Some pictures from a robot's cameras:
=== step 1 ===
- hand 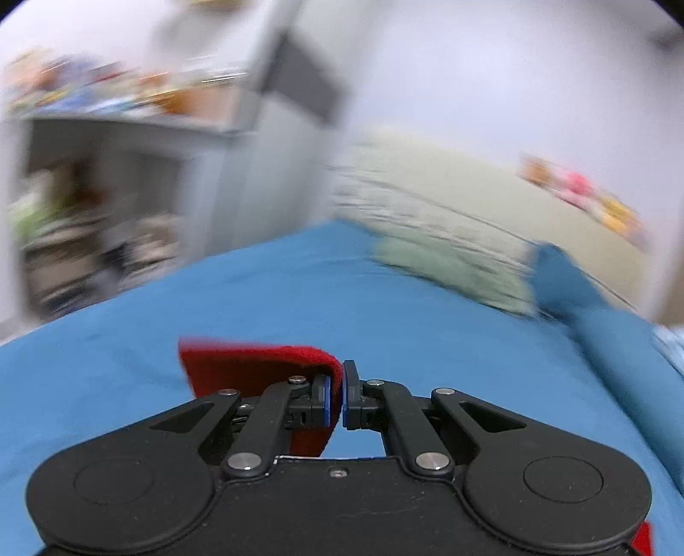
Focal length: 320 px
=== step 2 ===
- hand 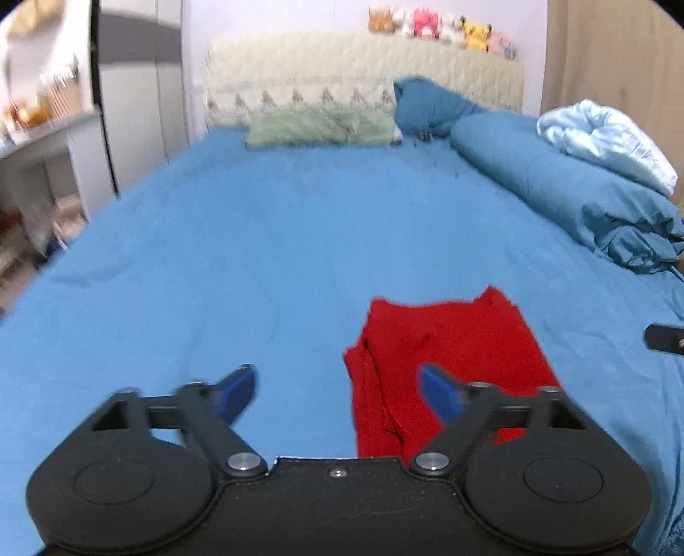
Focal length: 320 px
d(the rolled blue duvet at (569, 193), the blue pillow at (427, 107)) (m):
1.06
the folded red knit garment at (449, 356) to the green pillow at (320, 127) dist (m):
1.22
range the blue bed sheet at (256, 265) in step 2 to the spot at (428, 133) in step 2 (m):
1.33
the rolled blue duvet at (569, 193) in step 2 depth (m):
0.59
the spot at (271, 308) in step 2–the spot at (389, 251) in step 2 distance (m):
0.24
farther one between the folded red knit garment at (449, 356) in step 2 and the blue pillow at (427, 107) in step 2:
blue pillow
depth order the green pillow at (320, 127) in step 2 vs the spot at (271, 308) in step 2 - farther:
green pillow at (320, 127) in step 2
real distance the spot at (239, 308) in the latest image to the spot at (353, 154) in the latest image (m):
0.91
